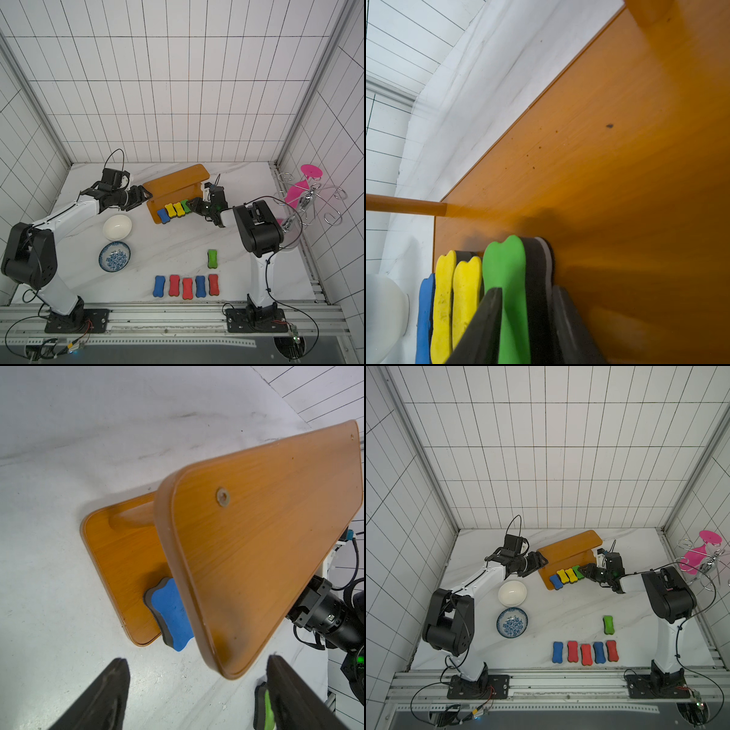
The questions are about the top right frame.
Question: Would lining up on the green eraser near (504, 267) mean heading right? True or false?
Answer: false

Question: How far forward of the tool tip is the blue eraser near (424, 314), along the tool axis?
Answer: about 4.4 cm

Question: Which direction, up or down in its own view, must the hand go to point right at the blue eraser near (424, 314)?
Answer: down

